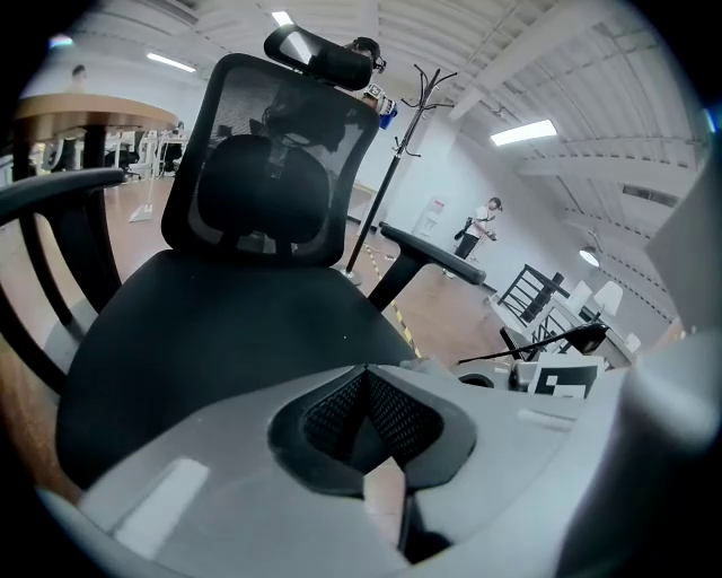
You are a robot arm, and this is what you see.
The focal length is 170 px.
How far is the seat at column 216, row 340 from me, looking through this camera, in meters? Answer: 0.172
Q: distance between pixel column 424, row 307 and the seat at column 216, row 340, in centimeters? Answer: 173.8
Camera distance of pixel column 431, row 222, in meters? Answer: 3.163
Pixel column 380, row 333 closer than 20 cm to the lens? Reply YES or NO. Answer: NO.
